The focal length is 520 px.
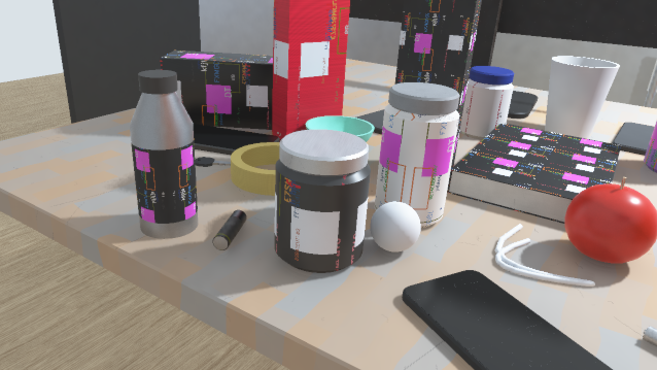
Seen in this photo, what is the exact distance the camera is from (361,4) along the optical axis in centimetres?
98.6

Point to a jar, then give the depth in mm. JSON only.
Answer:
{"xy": [417, 148], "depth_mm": 452}

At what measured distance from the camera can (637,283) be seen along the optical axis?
42.6cm

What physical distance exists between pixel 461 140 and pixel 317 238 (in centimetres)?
41.1

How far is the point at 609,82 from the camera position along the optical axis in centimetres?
72.9

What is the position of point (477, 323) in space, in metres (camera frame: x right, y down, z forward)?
(0.100, 0.093, 0.354)

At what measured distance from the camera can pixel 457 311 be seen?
36.4cm

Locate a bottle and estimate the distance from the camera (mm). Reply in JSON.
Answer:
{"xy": [164, 158], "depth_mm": 415}

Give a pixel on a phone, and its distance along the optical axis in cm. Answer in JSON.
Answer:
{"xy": [531, 362], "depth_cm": 32.2}

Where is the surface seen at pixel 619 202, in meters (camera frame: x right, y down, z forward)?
(0.233, 0.014, 0.424)

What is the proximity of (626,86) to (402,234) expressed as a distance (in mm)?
2608

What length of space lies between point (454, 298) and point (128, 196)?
332mm

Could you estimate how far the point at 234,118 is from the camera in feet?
2.395

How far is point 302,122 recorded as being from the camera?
690mm

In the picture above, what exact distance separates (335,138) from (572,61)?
543mm

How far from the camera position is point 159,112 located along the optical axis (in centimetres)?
40.6

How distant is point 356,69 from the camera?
1.160m
